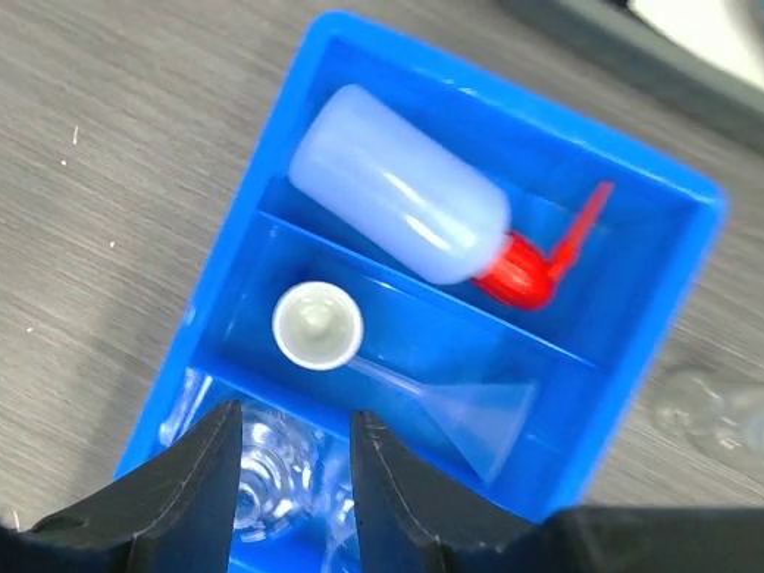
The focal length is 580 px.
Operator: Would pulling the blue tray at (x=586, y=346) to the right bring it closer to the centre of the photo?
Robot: no
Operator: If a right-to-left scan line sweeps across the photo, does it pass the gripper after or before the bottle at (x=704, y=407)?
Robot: after
